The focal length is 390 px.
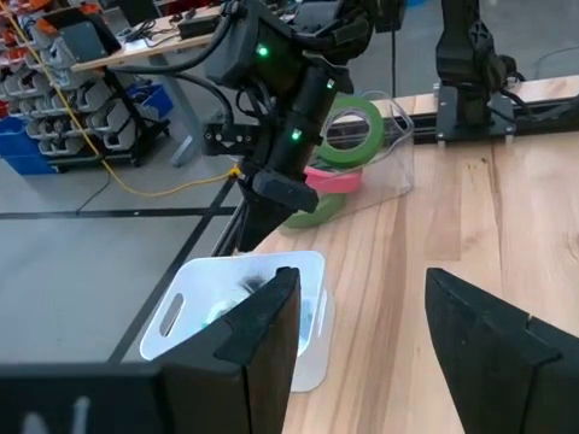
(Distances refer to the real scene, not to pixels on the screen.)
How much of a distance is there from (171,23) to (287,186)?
2.49 m

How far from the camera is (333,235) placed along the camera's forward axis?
1.915ft

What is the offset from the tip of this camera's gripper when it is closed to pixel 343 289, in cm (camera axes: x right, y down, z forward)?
(4.9, 7.5, 39.5)

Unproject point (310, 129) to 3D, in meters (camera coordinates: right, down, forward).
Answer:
(0.022, -0.086, 0.386)

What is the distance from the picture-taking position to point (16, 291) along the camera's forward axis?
233.0cm

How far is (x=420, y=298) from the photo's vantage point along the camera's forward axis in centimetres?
45.4

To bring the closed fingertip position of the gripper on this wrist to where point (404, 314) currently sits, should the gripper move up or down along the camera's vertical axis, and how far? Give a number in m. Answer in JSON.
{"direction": "down", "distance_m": 0.094}

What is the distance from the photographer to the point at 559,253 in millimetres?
429

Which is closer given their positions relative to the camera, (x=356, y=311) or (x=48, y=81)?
(x=356, y=311)

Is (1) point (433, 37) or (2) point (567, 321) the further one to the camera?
(1) point (433, 37)

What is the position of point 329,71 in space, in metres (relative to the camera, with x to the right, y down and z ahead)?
(0.040, -0.142, 0.379)

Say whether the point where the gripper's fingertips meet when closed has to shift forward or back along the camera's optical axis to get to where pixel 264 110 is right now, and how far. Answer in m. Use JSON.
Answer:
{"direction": "forward", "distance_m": 0.261}

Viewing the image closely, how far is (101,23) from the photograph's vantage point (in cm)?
234.0

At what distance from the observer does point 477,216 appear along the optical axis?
51.4 centimetres

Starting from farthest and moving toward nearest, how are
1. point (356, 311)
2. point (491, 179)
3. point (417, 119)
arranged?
point (417, 119) > point (491, 179) > point (356, 311)

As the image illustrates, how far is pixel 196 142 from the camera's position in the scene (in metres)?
2.98

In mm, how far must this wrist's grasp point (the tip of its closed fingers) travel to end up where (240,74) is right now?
276

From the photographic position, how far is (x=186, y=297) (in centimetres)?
51.3

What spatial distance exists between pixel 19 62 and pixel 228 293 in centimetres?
302.0

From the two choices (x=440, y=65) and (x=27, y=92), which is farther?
(x=27, y=92)

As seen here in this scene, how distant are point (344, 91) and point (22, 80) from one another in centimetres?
311.8

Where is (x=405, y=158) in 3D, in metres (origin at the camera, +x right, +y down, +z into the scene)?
(0.174, -0.087, 0.569)

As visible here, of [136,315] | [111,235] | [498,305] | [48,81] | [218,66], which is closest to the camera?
[498,305]

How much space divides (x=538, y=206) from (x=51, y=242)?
2800 mm

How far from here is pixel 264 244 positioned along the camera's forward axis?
2.041 feet

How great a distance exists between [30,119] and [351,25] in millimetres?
3431

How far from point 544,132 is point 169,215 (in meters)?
2.13
